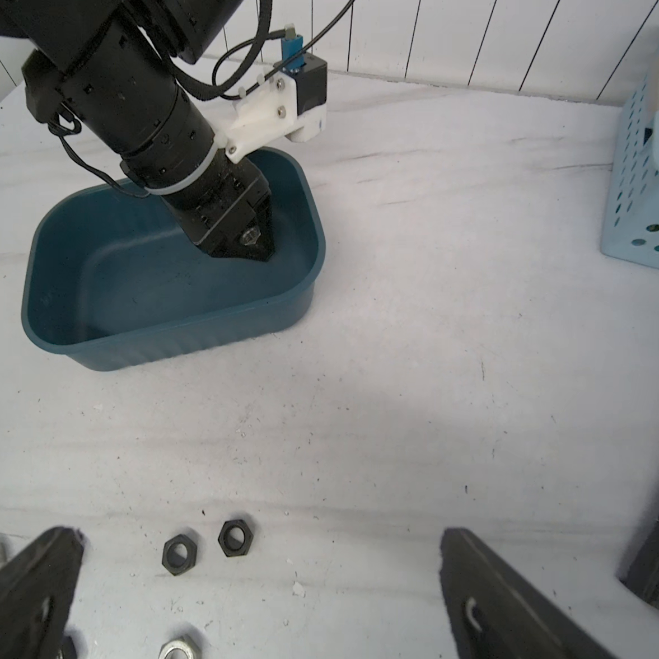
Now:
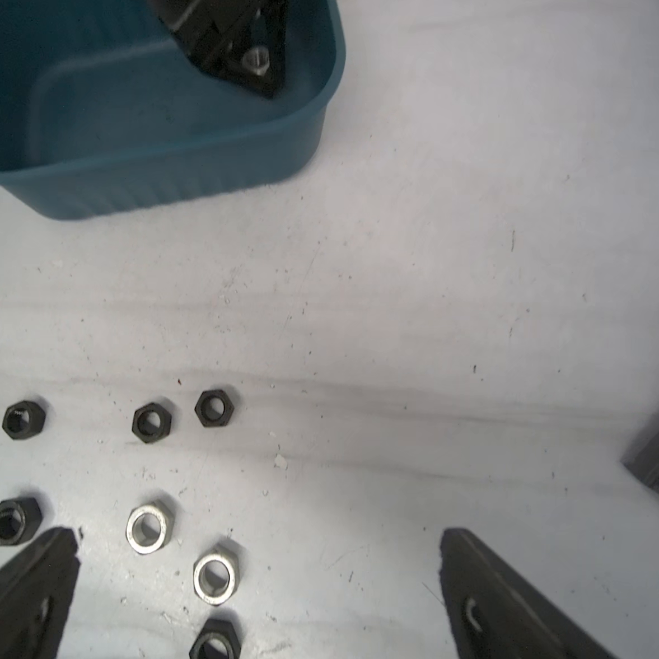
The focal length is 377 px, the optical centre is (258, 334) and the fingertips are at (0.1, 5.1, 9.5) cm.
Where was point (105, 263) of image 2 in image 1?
[138, 406]
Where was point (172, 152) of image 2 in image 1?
[196, 321]
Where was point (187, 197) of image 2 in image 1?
[207, 347]
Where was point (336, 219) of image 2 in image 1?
[332, 358]
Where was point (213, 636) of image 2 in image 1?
out of view
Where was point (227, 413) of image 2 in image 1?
[247, 542]
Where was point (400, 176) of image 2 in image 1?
[381, 320]
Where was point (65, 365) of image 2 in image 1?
[102, 500]
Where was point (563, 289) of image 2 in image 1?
[533, 412]
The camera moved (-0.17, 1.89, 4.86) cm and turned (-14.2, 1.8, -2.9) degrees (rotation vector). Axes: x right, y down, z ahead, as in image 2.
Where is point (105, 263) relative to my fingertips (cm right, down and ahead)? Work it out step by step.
In image 1: (138, 406)
Lens distortion: small, but non-square pixels can throw off triangulation
Depth by eye ≈ 27.0 cm
Right of the camera ≈ -10.9 cm
Down from the camera ≈ -4.7 cm
From the fingertips = (right, down, depth) − fingertips = (-10.9, -4.7, 27.0) − (0.1, 5.1, 9.5) = (-11.0, -9.8, 17.5) cm
Between the fingers? no
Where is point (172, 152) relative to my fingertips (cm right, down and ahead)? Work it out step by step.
In image 1: (196, 321)
Lens distortion: small, but non-square pixels can throw off triangulation
Depth by eye ≈ 21.9 cm
Right of the camera ≈ -5.0 cm
Down from the camera ≈ -9.9 cm
From the fingertips = (right, down, depth) − fingertips = (-5.0, -9.9, 21.9) − (0.1, 5.1, 9.5) = (-5.1, -15.0, 12.4) cm
Between the fingers? no
